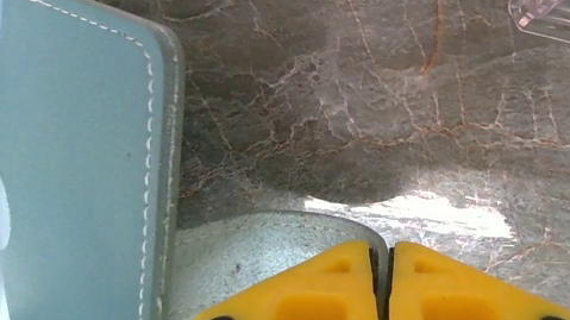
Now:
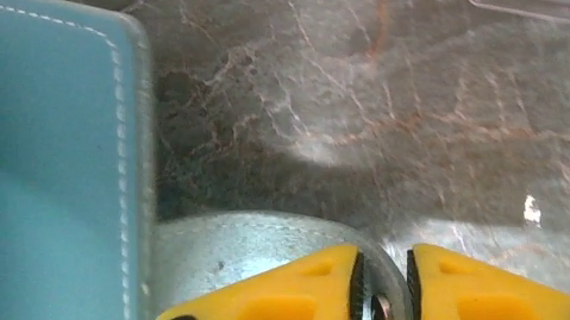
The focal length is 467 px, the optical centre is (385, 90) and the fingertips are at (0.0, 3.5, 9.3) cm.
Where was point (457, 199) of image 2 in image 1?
[490, 199]
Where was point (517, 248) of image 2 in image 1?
[538, 245]
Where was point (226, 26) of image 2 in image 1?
[295, 36]
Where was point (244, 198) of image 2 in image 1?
[293, 192]
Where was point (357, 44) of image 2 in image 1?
[414, 59]
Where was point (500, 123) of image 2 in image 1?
[533, 133]
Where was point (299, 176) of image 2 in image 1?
[348, 174]
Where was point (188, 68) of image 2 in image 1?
[255, 71]
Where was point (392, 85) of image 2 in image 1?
[441, 96]
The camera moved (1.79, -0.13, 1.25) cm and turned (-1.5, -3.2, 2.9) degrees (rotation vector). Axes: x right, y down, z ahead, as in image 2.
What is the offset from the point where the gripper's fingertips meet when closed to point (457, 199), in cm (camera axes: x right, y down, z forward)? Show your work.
Match in image 1: (490, 199)
Lens distortion: small
Corrected for the turn = (490, 199) rotated by (1.5, 3.2, -2.9) degrees = (522, 182)
Parallax in x = 522 - 457 = 65 px
Pixels from centre = 522 - 385 = 137 px
Depth = (focal length * move right - pixels from centre * move ahead) / parallax = (467 * 1.79 - 137 * 1.25) / 65 = (835.93 - 171.25) / 65 = 664.68 / 65 = 10.2 cm
Right of the camera = (x - centre x) * depth / focal length = (457 - 385) * 10.2 / 467 = 1.6 cm
Down from the camera = (y - centre y) * depth / focal length = (199 - 90) * 10.2 / 467 = 2.4 cm
Offset = (right, down, depth) - fingertips = (1.6, 2.4, 10.2) - (0.0, 3.5, 9.3) = (1.6, -1.1, 0.9) cm
Would the fingertips close on that exact spot? maybe
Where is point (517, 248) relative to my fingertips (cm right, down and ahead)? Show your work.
Match in image 1: (538, 245)
Lens distortion: small
Corrected for the turn = (538, 245) rotated by (1.5, 3.2, -2.9) degrees = (574, 226)
Parallax in x = 574 - 517 = 57 px
Pixels from centre = 574 - 385 = 189 px
Depth = (focal length * move right - pixels from centre * move ahead) / parallax = (467 * 1.79 - 189 * 1.25) / 57 = (835.93 - 236.25) / 57 = 599.68 / 57 = 10.5 cm
Right of the camera = (x - centre x) * depth / focal length = (517 - 385) * 10.5 / 467 = 3.0 cm
Down from the camera = (y - centre y) * depth / focal length = (248 - 90) * 10.5 / 467 = 3.6 cm
Offset = (right, down, depth) - fingertips = (3.0, 3.6, 10.5) - (0.0, 3.5, 9.3) = (3.0, 0.1, 1.2) cm
Would the fingertips close on that exact spot? maybe
